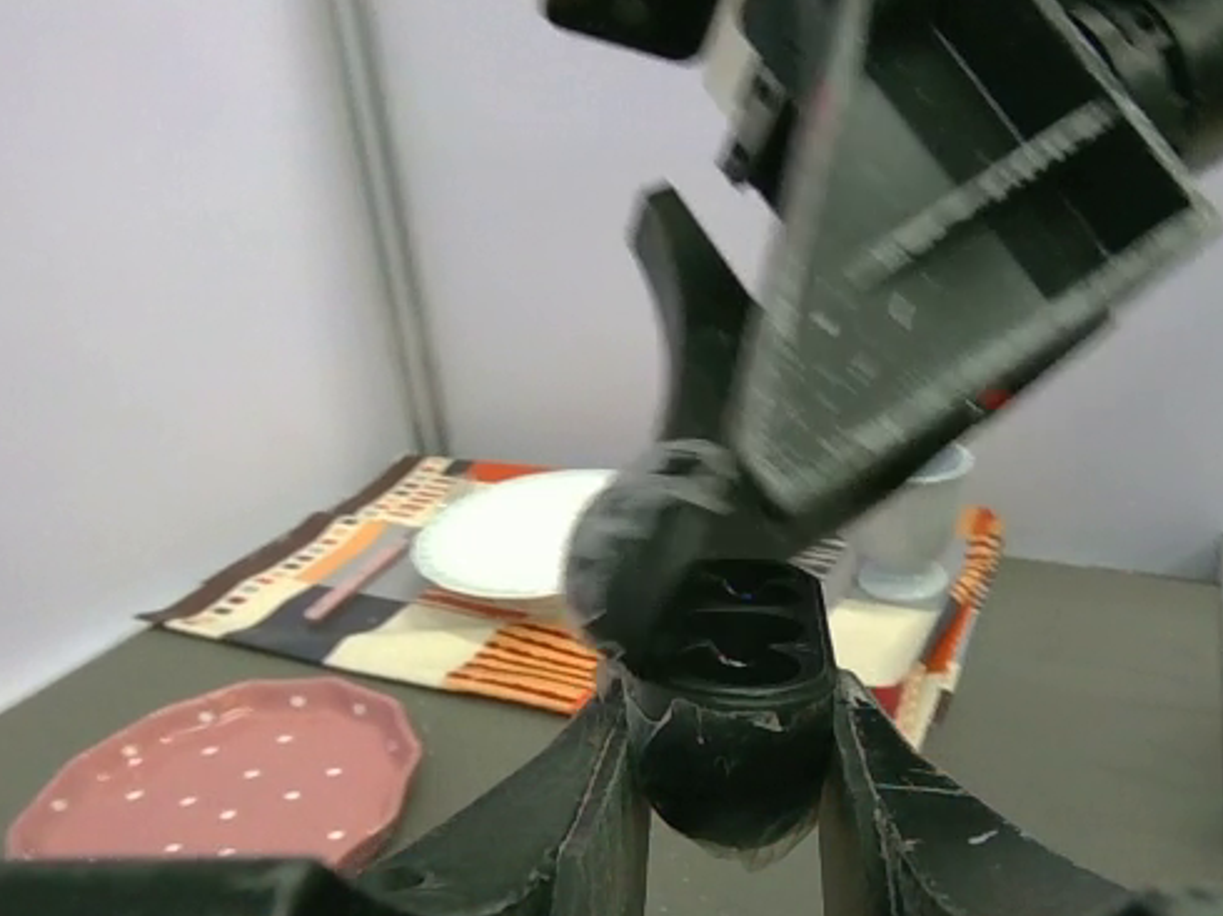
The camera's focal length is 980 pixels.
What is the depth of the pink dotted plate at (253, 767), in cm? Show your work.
Actual size ≈ 19.2 cm
Edges: (68, 763), (410, 776)
Apparent size = √((410 - 68)² + (776 - 763)²) = 342 px
Distance = focal length · actual size / apparent size = 980 · 19.2 / 342 = 55.0 cm
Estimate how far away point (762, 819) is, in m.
0.116
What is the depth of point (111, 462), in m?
0.682
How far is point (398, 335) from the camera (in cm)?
92.1
